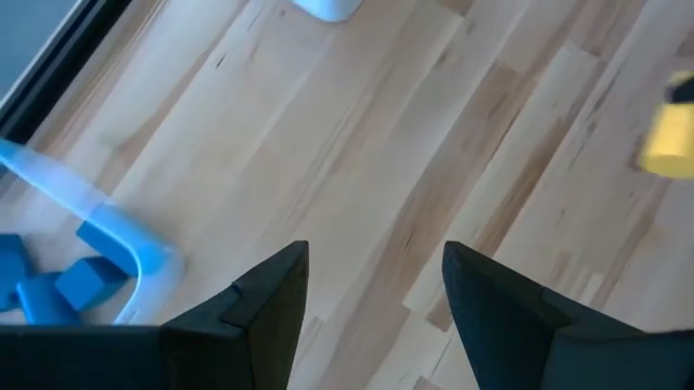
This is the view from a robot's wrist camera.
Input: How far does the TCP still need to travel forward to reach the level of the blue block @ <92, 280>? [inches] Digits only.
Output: 5.3
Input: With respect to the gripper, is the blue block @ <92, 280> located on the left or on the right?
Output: left
